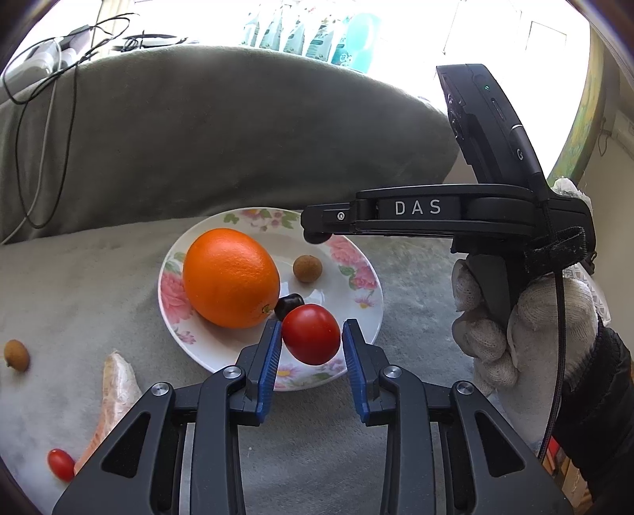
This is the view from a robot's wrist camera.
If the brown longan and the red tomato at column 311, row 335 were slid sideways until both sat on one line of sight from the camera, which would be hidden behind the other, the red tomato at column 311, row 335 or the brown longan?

the brown longan

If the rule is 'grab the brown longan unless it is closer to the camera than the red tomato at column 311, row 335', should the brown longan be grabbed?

yes

